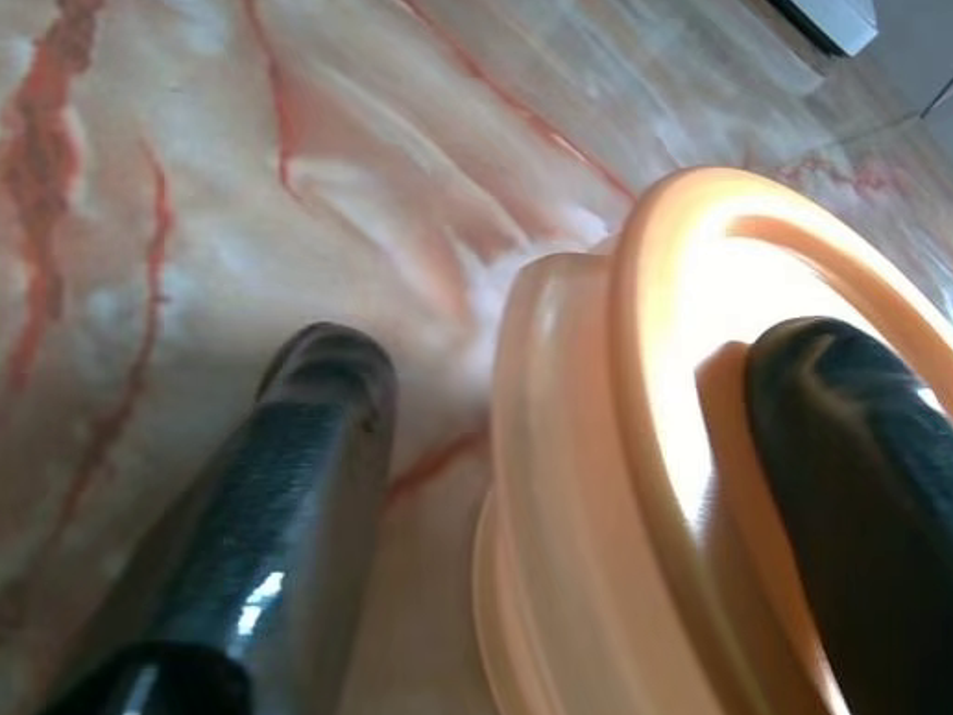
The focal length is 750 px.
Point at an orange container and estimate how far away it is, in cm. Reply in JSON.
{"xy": [649, 638], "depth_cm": 7.3}
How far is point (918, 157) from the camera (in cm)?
60.3
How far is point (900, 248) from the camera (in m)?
0.413
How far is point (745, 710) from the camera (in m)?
0.067
